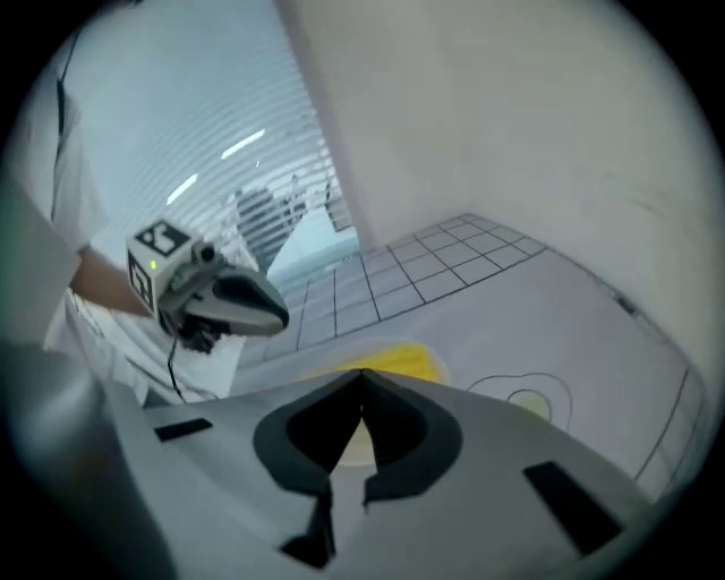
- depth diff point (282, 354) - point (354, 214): -4.4 inches
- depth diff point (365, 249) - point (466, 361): 10.1 inches
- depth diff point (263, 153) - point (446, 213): -4.0 inches
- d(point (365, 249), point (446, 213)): 9.3 inches
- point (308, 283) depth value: 15.5 inches
